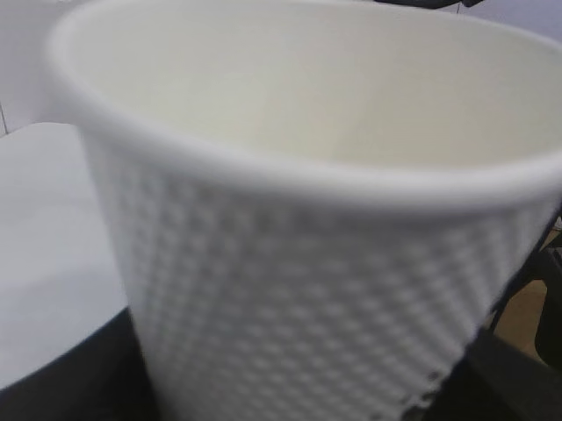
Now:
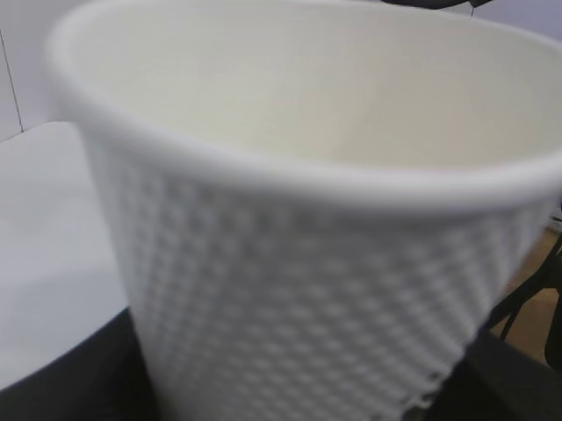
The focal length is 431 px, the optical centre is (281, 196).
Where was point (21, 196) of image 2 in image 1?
[7, 198]
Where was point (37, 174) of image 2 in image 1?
[23, 176]
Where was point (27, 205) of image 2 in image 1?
[13, 208]
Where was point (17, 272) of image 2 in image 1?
[3, 275]
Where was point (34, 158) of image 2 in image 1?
[20, 160]
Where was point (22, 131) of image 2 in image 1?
[7, 132]
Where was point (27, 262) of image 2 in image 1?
[14, 265]
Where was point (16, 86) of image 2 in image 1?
out of view
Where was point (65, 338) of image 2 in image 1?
[53, 341]
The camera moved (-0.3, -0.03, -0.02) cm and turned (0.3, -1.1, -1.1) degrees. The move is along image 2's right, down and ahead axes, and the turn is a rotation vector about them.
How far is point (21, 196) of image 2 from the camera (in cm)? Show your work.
Same point in image 1: (7, 198)
Lens distortion: small
With the camera's turn undone = (7, 198) rotated by (-0.3, 1.1, 1.1) degrees = (18, 195)
Shift in x = 18 − 21 = -3 px, too small to triangulate
Estimated depth ≈ 48.2 cm
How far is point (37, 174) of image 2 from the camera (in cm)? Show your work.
Same point in image 1: (23, 176)
Lens distortion: small
With the camera's turn undone = (23, 176) rotated by (-0.3, 1.1, 1.1) degrees = (35, 174)
Shift in x = 35 − 37 = -2 px, too small to triangulate
Estimated depth ≈ 52.7 cm
